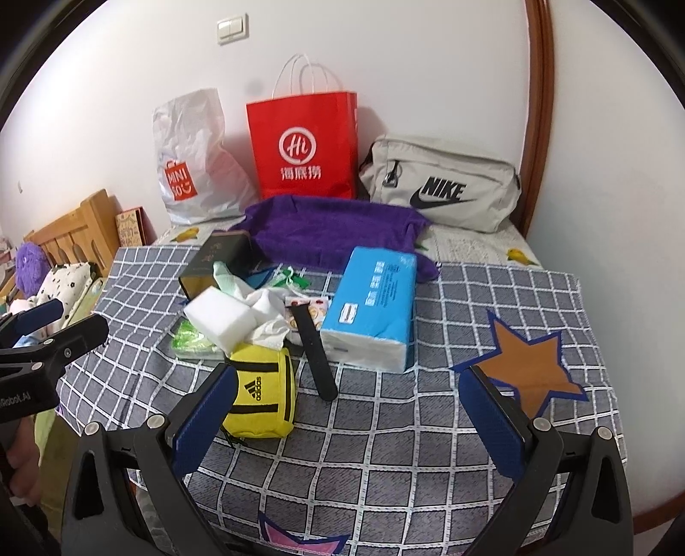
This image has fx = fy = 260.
Prompt: If the yellow pouch stays put, which way does the tissue pack go to reach it, right or left?
Response: left

Prompt: Is the tissue pack wider than a width of 4 cm? Return a boolean.
Response: True

Prompt: Going from the black strap at (312, 347) to the tissue pack at (372, 308), what are the camera-frame left/right, up/down and forward/back distances? Answer in cm. Positive means left and down and forward.
Response: [-6.5, -4.5, -1.7]

Prompt: Tell me if the tissue pack is up or down from the yellow pouch in this photo.
Response: up

